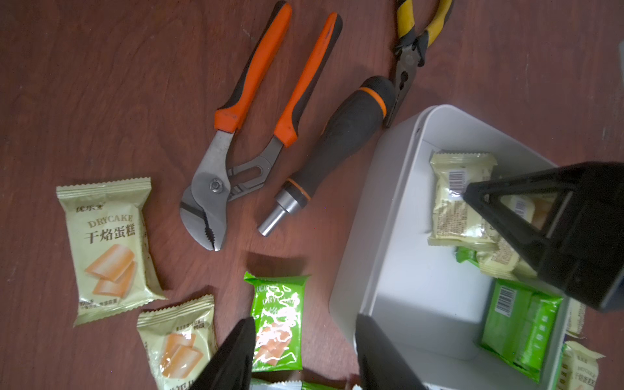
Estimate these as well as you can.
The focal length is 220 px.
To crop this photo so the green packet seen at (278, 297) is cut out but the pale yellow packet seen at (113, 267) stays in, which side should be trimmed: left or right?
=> right
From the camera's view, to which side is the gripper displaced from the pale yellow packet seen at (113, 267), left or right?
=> right
